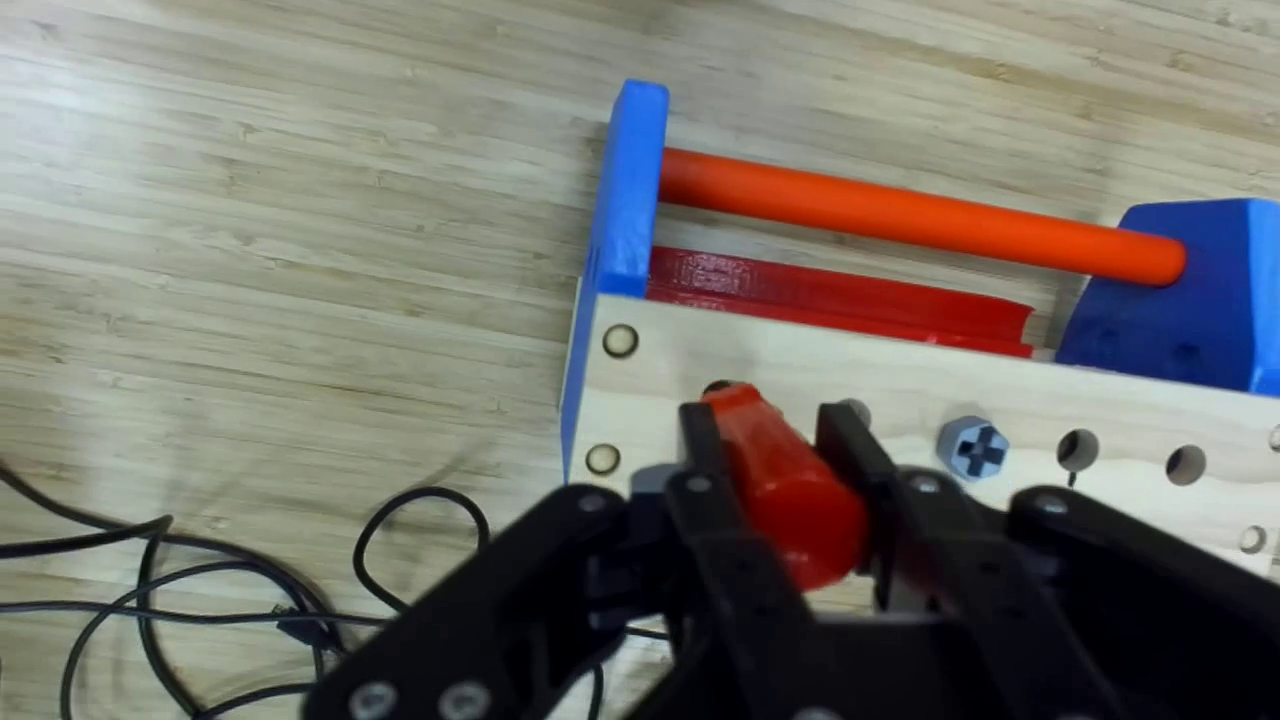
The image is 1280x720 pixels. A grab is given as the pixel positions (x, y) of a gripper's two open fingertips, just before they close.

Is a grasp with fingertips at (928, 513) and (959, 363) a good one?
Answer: Yes

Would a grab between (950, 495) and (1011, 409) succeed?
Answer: Yes

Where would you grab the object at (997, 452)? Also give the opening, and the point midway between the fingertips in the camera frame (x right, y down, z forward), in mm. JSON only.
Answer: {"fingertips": [[932, 495], [998, 387]], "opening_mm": 39, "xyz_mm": [102, 24, 230]}

